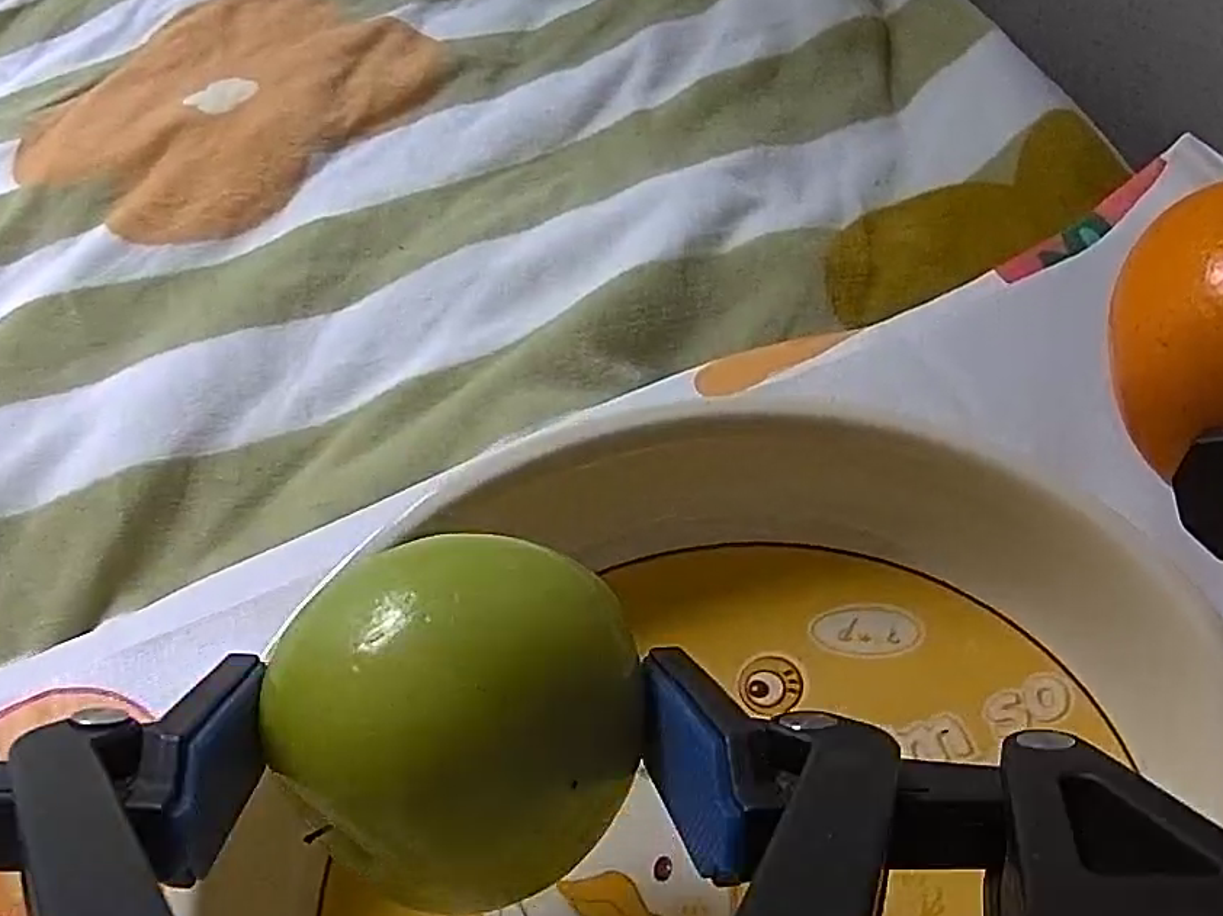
how wide would u say the green apple @ 455,697 is
A rough figure will do. Answer: About 5 centimeters.
the depth at the flowered quilt @ 172,212? A rough figure will do. Answer: Depth: 62 centimeters.
